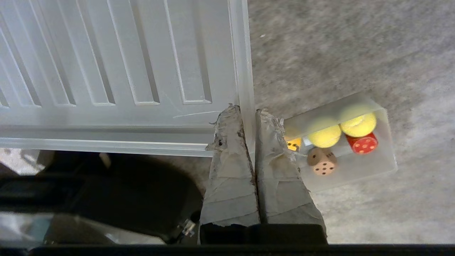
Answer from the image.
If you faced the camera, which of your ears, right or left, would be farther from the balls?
right
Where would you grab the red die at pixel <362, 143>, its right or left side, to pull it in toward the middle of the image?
left
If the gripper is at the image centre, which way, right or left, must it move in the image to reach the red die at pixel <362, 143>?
right
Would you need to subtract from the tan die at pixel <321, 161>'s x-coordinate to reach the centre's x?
yes
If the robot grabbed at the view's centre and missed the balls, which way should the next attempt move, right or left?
right
